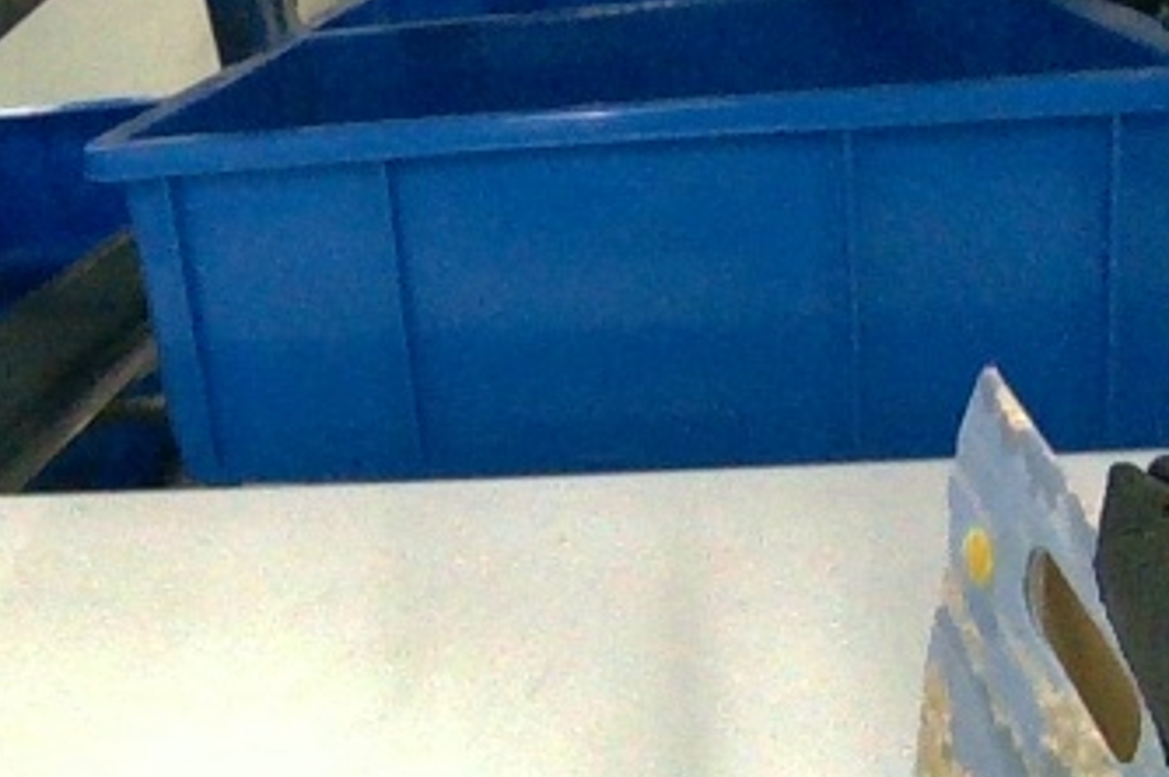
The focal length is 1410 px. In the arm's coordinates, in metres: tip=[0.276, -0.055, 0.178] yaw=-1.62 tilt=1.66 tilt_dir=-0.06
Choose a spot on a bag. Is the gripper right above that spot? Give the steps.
Bag: pixel (1027, 771)
Where the gripper would land: below the picture
Error right in the picture ≈ 0.094 m
Error up in the picture ≈ 0.133 m
Picture right, in the arm's axes = (cos(yaw), sin(yaw)) = (cos(-1.62), sin(-1.62)) = (-0.049, -0.999)
Picture up, in the arm's axes = (-sin(yaw), cos(yaw)) = (0.999, -0.049)
Move = error right × picture right + error up × picture up = 0.094 × (-0.049, -0.999) + 0.133 × (0.999, -0.049) = (0.128, -0.100) m
New position = tip + move = (0.276, -0.055) + (0.128, -0.100) = (0.404, -0.155) m
Distance to move = √(0.128² + (-0.100)²) = 0.162 m
Lined up (within 0.02 m)? 0.162 ≥ 0.02, so no
